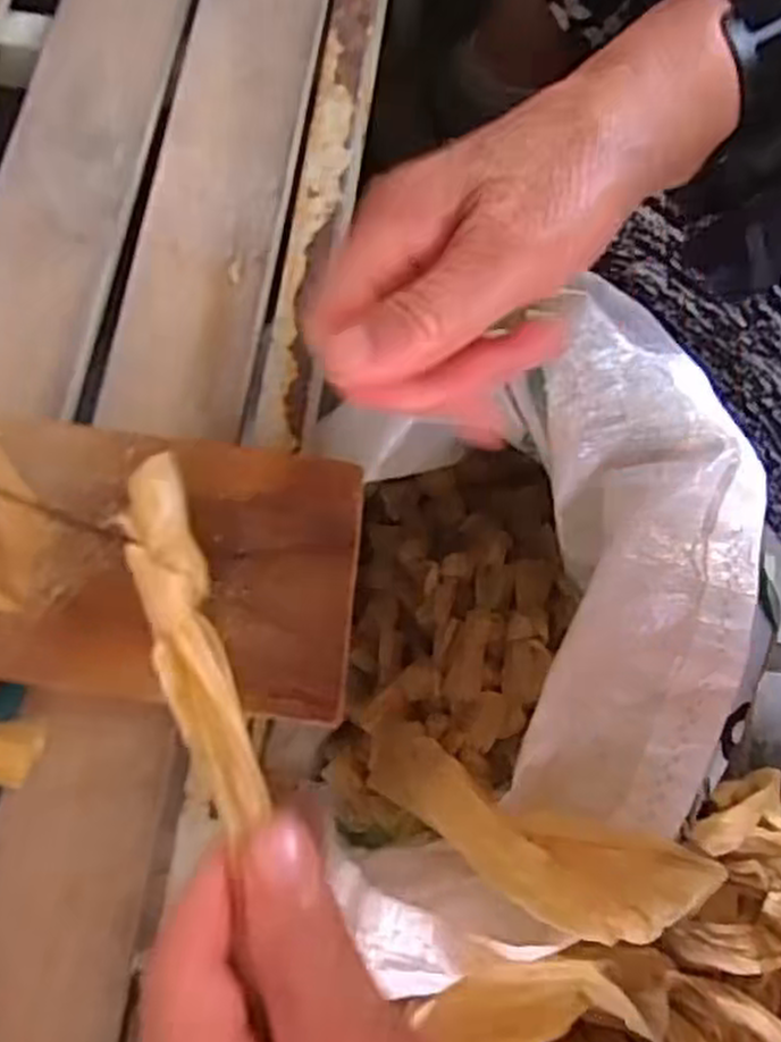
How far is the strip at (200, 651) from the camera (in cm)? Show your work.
Opposite edges: (137, 466), (242, 841)
Physical span ≈ 10.7 cm
Span in the image = √((242 − 137)² + (841 − 466)²) = 389 px
Focal length ≈ 870 px
Distance from the camera = focal length × physical span / span in the image = 870 × 10.7 / 389 = 23.9 cm
